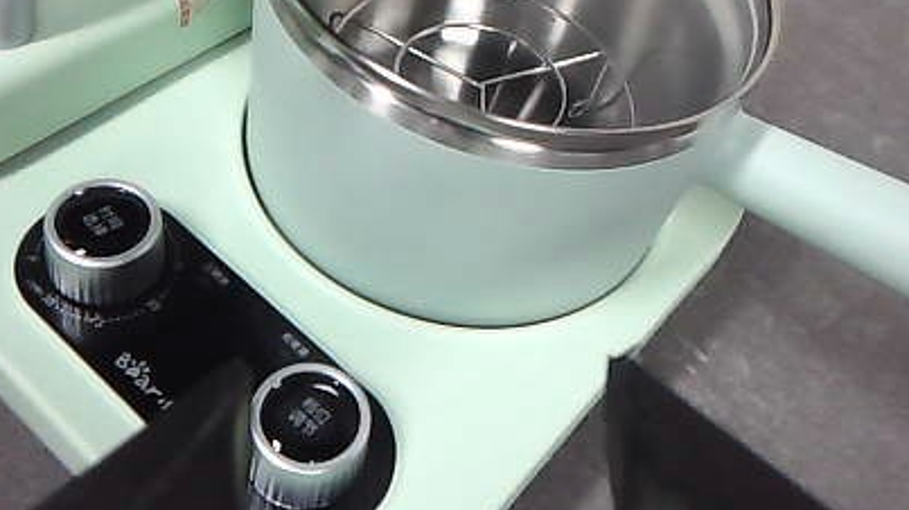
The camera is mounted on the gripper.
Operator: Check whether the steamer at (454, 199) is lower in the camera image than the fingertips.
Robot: No
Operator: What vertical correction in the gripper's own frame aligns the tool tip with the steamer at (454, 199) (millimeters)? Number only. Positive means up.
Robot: -41
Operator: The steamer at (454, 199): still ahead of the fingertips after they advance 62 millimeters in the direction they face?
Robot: Yes
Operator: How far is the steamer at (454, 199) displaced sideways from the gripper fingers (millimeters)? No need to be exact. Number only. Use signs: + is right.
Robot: 7
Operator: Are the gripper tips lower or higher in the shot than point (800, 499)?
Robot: Higher
